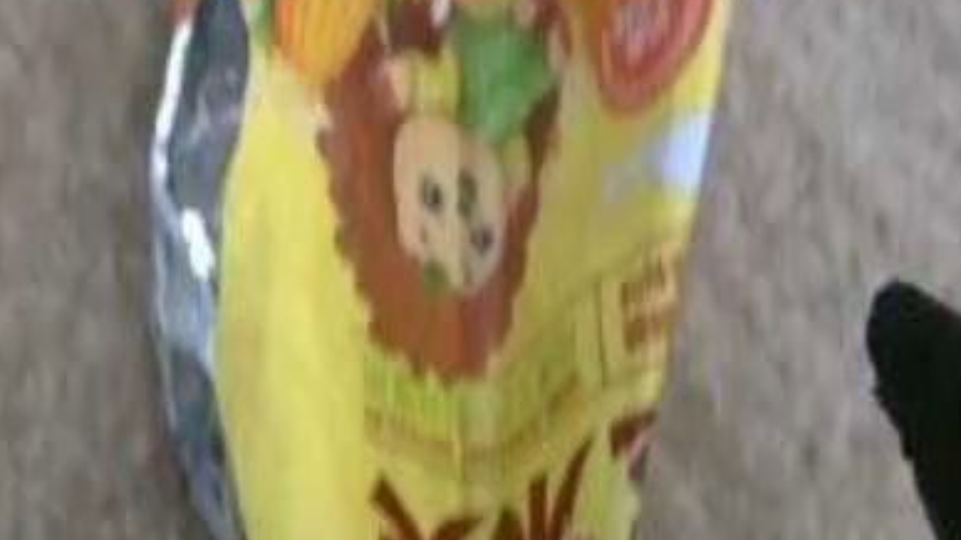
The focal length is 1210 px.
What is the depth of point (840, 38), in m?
0.21
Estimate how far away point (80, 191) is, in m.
0.18
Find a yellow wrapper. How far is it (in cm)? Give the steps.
Pixel: (452, 444)
Edge pixels: (164, 395), (646, 455)
Span in the image = √((646 - 164)² + (455 - 395)²) = 486 px
Real span ≈ 6.1 cm
Distance from the camera = focal length · real span / span in the image = 1210 · 6.1 / 486 = 15.2 cm
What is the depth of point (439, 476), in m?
0.16
